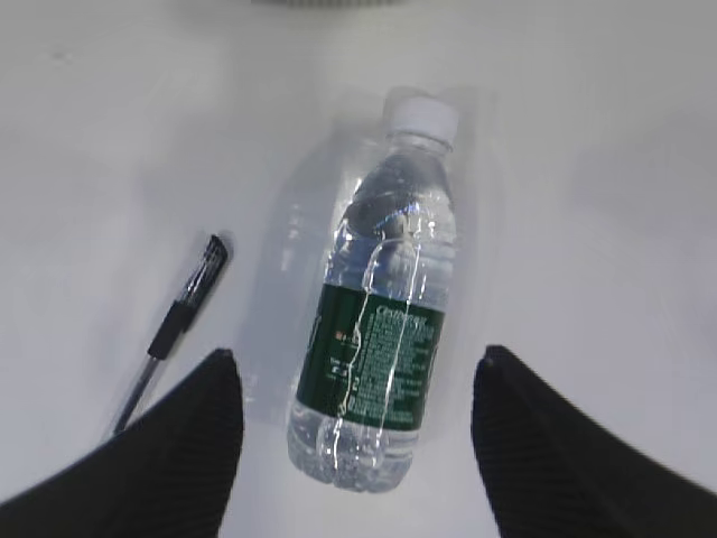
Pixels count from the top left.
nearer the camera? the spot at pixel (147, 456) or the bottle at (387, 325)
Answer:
The spot at pixel (147, 456)
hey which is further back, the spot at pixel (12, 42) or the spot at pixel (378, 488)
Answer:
The spot at pixel (12, 42)
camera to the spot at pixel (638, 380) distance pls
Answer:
Approx. 29.2cm
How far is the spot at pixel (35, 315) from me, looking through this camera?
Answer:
Approx. 29.3cm
